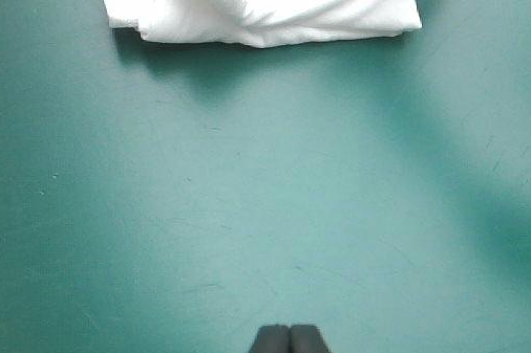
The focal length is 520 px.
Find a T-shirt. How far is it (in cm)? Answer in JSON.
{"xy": [261, 22], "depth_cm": 38.5}
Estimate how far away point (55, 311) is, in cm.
33.3
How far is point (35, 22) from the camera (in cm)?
38.1
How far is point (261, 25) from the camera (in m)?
0.387
